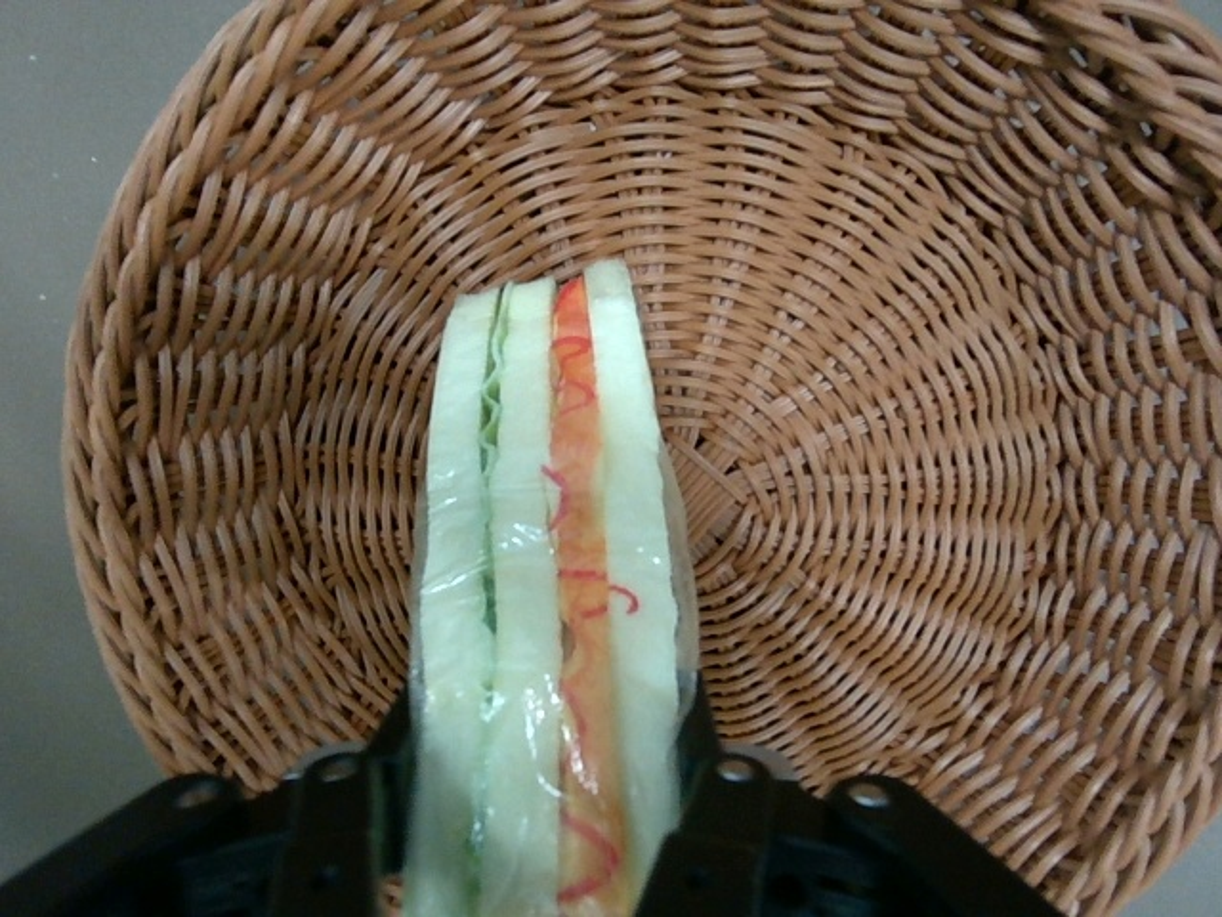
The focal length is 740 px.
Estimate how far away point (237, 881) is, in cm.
10.1
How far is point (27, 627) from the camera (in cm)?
24.2
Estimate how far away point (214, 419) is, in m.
0.193
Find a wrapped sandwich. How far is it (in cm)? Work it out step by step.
Pixel: (554, 629)
Opposite edges: (414, 585), (694, 594)
Size in pixels = √((694 − 414)² + (594 − 585)²) = 280 px
Physical size ≈ 5.7 cm
Distance from the camera = focal length × physical size ÷ size in pixels = 740 × 5.7 ÷ 280 = 15.1 cm
